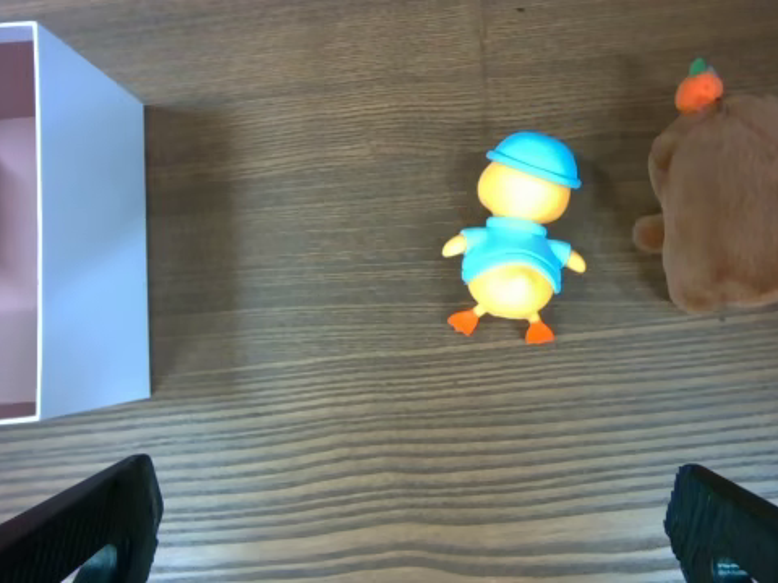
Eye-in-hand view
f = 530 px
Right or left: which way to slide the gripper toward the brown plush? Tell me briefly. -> I'd say right.
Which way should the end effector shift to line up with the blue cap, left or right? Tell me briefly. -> Confirmed: right.
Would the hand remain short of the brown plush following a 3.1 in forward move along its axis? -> yes
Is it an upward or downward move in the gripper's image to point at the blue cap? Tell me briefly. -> It has to go up to point at the blue cap.
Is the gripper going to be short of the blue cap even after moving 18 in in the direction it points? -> no
